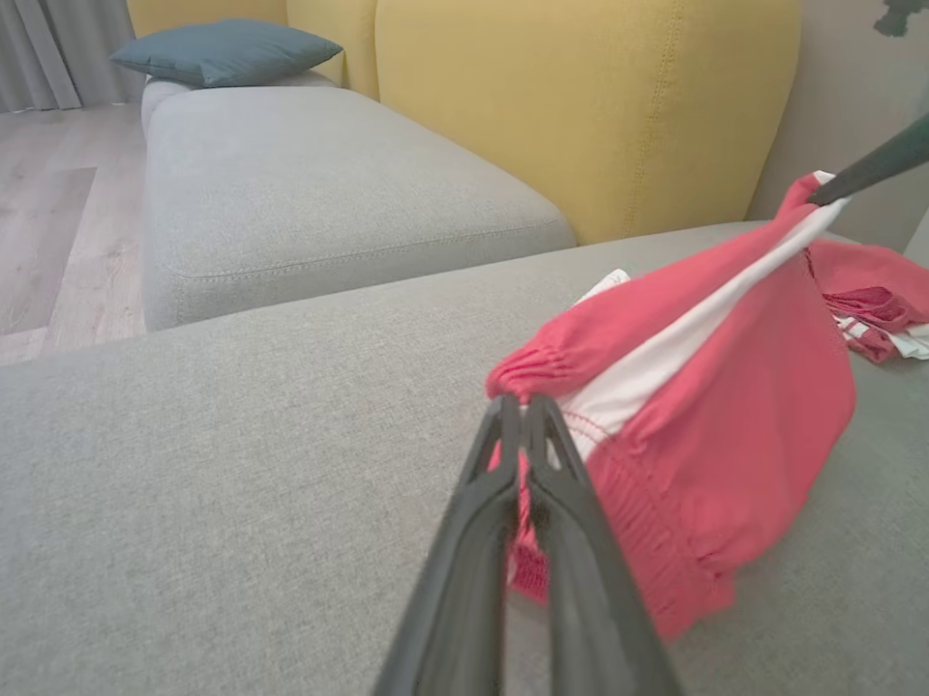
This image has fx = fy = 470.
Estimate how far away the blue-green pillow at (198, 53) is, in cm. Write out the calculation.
Real size: about 66.5 cm
Edge pixels: (111, 58), (340, 47)
Size in pixels = sqrt((340 - 111)^2 + (58 - 47)^2) = 229 px
Distance = focal length * real size / size in pixels = 470 * 66.5 / 229 = 136.5 cm
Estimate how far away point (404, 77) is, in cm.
121.6
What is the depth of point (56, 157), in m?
1.800
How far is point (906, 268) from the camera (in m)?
0.432
